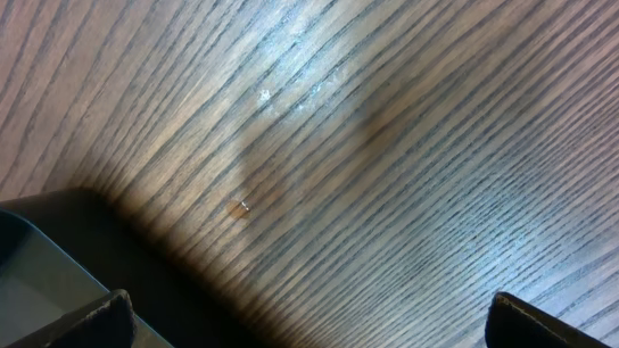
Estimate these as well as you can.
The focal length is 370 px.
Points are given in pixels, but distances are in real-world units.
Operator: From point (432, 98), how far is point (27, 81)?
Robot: Straight line: 176 millimeters.
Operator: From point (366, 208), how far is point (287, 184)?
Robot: Best guess: 36 millimeters.
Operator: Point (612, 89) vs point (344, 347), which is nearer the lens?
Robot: Point (612, 89).
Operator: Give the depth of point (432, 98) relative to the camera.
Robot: 143 millimeters from the camera.
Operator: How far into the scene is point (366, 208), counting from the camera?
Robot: That's 159 millimeters.
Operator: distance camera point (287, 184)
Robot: 161 millimeters from the camera.
